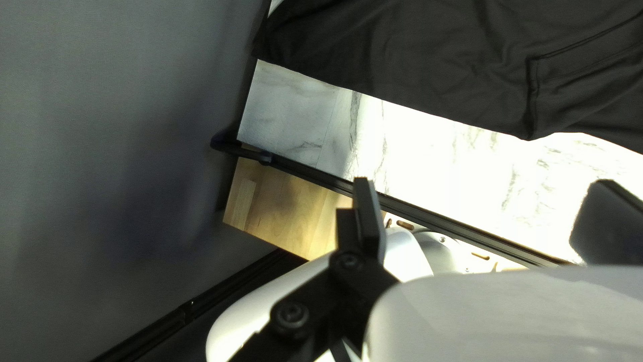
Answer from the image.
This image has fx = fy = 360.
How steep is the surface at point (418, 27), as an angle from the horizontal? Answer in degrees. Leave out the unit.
2
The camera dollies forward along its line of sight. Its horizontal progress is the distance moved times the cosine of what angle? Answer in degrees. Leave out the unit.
69
